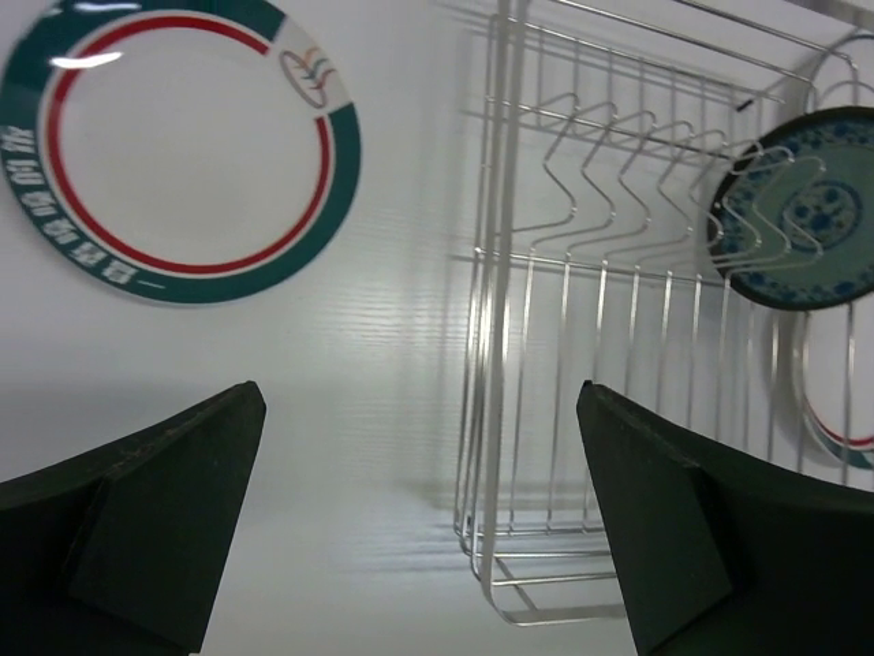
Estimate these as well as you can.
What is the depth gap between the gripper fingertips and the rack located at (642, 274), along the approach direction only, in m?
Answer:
0.229 m
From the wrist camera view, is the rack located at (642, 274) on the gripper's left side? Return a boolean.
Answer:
False
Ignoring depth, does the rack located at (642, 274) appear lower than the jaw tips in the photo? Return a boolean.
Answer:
False
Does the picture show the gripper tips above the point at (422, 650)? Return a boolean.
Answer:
True
